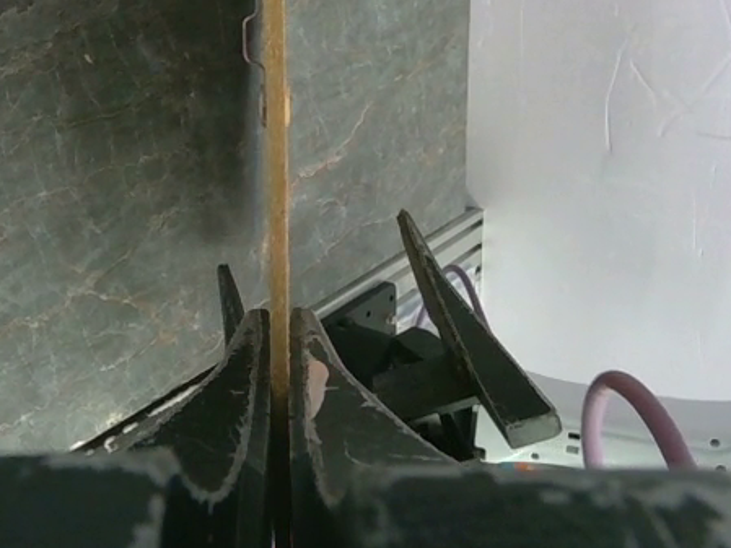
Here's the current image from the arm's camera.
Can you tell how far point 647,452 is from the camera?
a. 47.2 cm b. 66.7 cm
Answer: a.
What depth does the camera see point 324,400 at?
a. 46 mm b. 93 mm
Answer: b.
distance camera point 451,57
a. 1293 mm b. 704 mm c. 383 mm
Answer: b.
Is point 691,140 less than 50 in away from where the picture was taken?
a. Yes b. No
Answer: a.
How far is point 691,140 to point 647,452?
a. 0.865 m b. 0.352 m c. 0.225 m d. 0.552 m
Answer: b.
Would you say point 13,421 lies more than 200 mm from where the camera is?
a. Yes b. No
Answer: a.
